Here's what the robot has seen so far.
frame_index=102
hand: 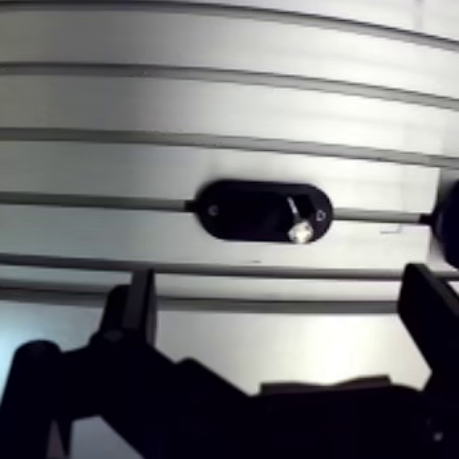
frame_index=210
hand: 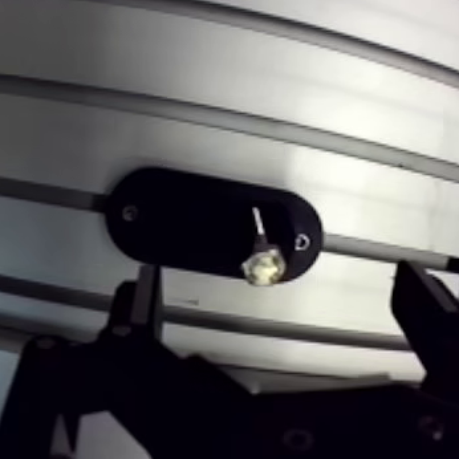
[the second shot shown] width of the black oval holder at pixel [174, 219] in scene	4.3 cm.
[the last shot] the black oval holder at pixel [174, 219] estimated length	10.8 cm.
